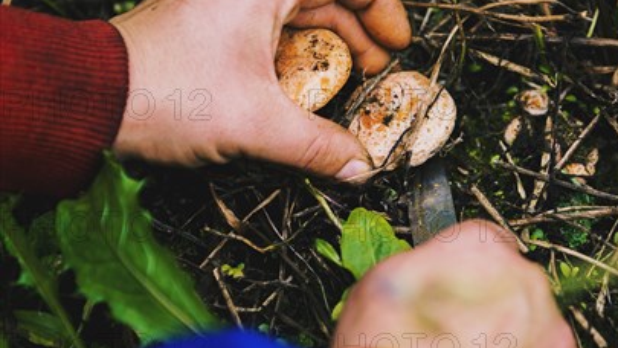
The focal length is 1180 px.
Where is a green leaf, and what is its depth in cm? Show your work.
Position in the image: (127, 260)
Opposite edges: (83, 196), (177, 335)
Span in pixels = √((177 - 83)² + (335 - 196)²) = 168 px
Actual span ≈ 7.5 cm
Distance = focal length × actual span / span in pixels = 1180 × 7.5 / 168 = 52.7 cm
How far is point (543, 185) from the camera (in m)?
0.598
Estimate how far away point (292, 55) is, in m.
0.575
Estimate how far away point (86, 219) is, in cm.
52.5
